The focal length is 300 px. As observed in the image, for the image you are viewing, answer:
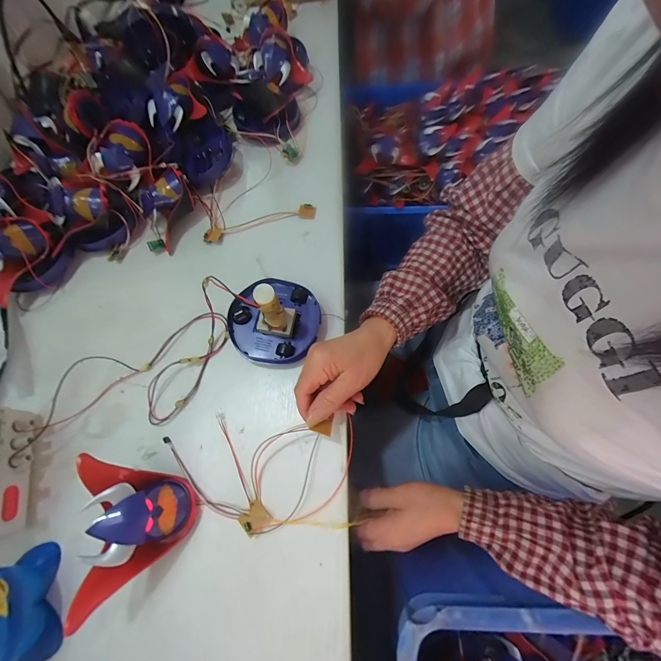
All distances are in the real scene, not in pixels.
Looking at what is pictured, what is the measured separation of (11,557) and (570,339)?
0.548 metres

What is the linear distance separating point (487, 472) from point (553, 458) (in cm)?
13.7

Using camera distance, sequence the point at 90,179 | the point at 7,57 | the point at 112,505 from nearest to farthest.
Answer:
the point at 112,505, the point at 90,179, the point at 7,57

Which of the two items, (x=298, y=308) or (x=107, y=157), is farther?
(x=107, y=157)

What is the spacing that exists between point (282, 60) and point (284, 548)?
2.337 ft

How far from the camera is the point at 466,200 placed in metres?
0.347

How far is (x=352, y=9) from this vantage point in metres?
0.674

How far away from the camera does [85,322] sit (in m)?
0.415

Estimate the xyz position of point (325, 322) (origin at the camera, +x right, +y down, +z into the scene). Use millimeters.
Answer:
(-6, -11, 390)

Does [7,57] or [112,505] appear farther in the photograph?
[7,57]

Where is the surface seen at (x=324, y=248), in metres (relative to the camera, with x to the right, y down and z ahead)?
(-0.011, -0.148, 0.548)

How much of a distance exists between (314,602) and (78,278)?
0.496 meters

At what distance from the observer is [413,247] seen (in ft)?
1.276

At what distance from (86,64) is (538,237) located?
2.339 ft

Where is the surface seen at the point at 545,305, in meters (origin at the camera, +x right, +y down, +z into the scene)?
(0.164, -0.019, 0.232)

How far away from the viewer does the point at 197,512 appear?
12.53 inches

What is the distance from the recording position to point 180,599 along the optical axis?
0.968 feet

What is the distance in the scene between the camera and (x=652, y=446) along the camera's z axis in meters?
0.173

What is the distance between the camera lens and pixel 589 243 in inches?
7.57

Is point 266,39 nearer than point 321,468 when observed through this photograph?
No

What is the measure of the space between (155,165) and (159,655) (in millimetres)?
559

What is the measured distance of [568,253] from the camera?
209 millimetres

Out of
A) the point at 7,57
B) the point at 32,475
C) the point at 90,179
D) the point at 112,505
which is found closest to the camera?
the point at 112,505
